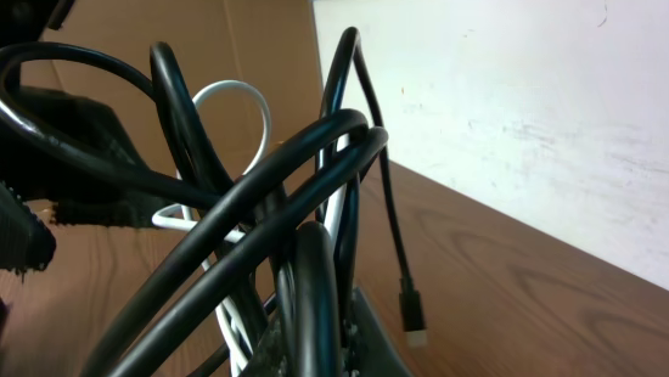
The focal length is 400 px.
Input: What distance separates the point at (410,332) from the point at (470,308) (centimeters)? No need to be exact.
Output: Around 8 centimeters
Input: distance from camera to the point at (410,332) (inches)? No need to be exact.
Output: Around 18 inches
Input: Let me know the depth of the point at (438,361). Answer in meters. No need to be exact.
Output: Around 0.41 meters
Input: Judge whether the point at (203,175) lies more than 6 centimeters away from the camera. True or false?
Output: True
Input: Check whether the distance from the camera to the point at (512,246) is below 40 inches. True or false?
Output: True
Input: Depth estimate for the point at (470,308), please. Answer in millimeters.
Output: Around 478 millimeters
